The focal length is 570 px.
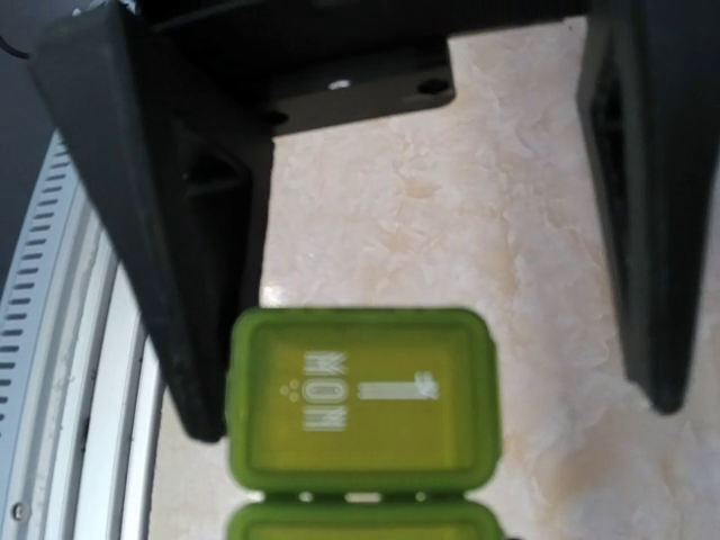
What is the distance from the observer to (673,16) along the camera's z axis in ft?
0.222

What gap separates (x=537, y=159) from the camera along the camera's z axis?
324mm

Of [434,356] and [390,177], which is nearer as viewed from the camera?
[434,356]

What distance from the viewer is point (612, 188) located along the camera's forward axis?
0.105 metres

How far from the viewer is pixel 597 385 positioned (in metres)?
0.261

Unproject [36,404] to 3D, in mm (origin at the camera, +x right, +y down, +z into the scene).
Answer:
(-185, 78, 304)

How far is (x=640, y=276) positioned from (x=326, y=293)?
0.234m

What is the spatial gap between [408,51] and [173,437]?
0.781 ft

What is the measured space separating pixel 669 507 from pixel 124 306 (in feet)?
1.013

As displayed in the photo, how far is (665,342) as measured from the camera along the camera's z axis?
77mm

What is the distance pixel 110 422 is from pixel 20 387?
0.229ft

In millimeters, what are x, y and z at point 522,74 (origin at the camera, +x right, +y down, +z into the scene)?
(110, -128, 356)

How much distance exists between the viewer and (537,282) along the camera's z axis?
0.290 meters

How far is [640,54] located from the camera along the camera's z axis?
71 mm

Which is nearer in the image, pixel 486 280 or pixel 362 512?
pixel 362 512

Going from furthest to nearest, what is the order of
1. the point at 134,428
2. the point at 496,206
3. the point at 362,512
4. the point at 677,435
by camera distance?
the point at 496,206 > the point at 134,428 > the point at 677,435 > the point at 362,512

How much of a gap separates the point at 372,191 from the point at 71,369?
8.06 inches

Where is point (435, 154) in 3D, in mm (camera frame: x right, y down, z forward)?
(49, -69, 338)

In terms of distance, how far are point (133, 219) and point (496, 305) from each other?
0.228 metres

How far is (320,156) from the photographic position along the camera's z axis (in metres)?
0.352

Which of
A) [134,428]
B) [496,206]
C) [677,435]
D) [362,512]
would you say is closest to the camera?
[362,512]

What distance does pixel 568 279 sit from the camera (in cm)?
28.8

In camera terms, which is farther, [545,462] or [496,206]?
[496,206]
